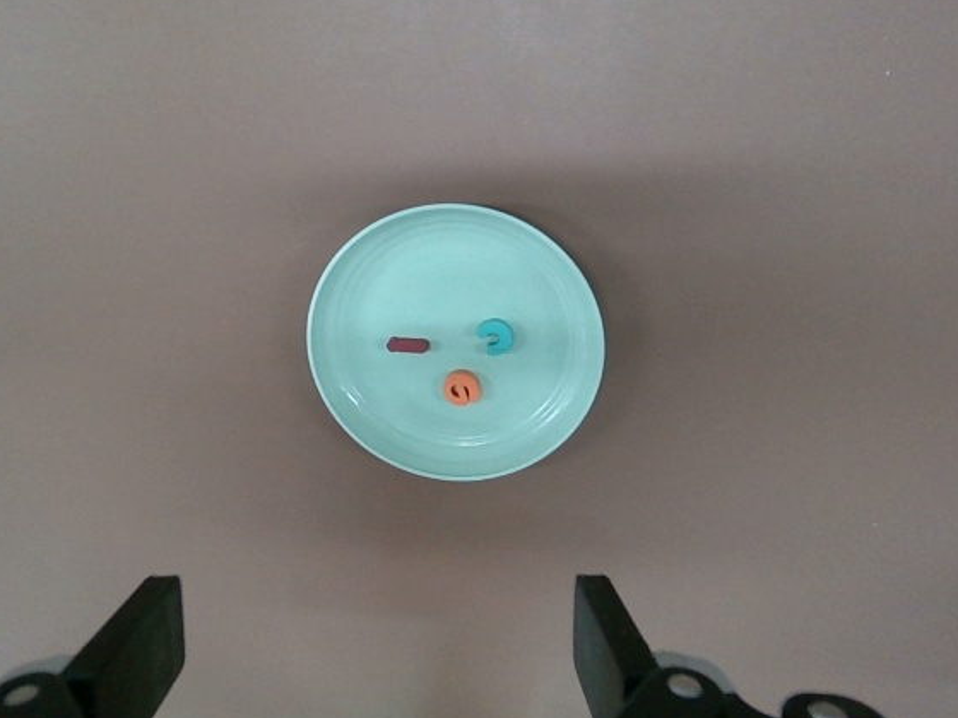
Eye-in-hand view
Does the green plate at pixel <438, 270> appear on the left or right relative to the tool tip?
right
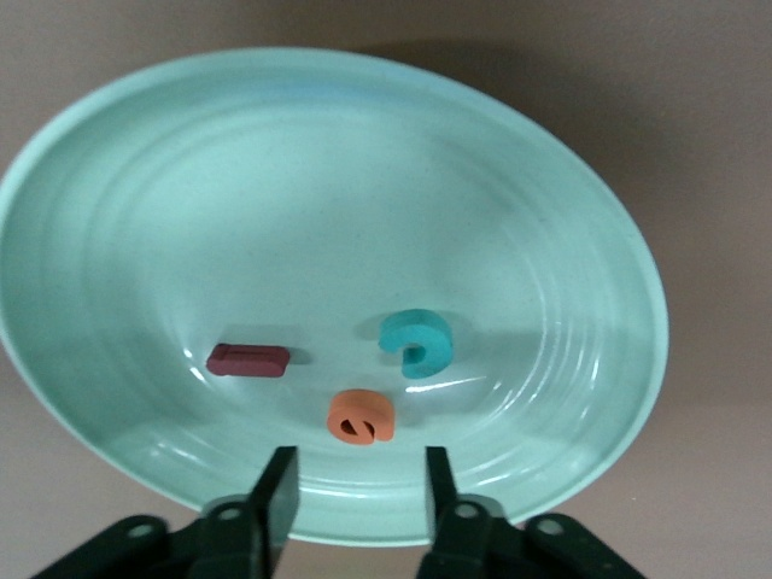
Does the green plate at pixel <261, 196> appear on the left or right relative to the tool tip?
left
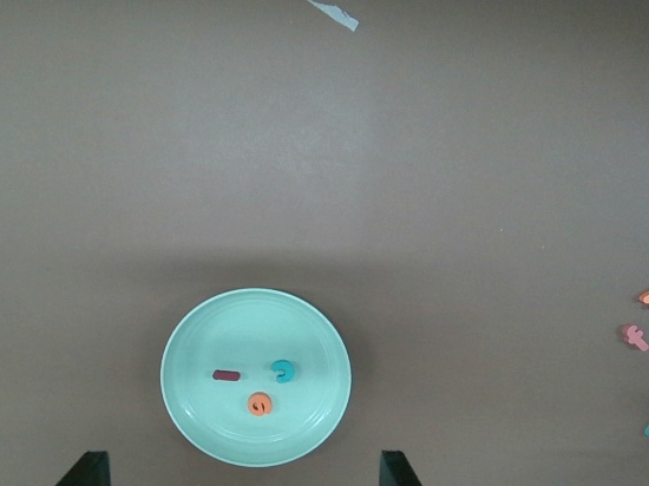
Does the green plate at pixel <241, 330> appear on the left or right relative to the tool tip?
left
